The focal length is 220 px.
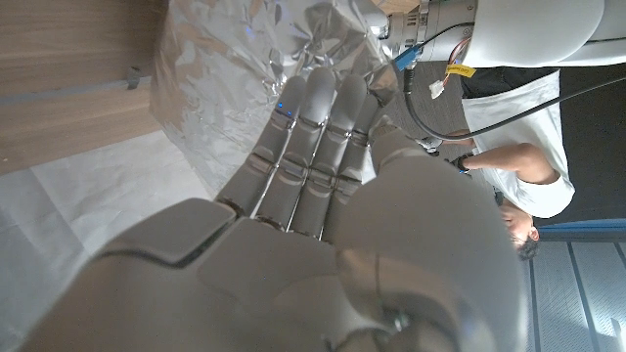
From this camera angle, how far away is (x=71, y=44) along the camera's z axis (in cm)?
20.7

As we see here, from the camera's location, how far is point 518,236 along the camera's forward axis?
1074 millimetres

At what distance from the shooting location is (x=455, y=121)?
1625 millimetres

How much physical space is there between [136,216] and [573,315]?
1978mm

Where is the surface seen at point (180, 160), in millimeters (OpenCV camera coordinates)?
(-345, -53, 549)

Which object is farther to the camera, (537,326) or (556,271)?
(556,271)

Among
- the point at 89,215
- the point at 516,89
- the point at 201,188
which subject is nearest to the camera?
the point at 89,215

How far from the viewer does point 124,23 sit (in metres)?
0.215

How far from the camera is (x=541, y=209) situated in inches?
38.41

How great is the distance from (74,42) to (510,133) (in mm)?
1321

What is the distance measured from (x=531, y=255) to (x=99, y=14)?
1.710 meters

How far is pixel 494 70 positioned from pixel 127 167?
1.198 meters

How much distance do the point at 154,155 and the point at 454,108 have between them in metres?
1.824

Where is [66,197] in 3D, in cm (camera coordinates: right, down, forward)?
(-48.0, 2.4, 41.6)

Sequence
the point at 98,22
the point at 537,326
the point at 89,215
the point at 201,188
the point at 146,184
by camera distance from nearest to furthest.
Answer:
the point at 98,22, the point at 89,215, the point at 146,184, the point at 201,188, the point at 537,326

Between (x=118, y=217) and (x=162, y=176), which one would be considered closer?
(x=118, y=217)

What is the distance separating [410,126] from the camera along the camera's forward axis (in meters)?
1.768

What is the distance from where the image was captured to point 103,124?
378 mm

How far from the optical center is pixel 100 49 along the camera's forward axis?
0.748ft

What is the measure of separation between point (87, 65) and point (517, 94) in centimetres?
118.3

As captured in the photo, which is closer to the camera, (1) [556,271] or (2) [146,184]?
(2) [146,184]

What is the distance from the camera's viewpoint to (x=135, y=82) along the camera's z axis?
12.10 inches

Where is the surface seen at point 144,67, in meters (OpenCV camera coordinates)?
(-0.230, -0.143, 0.290)
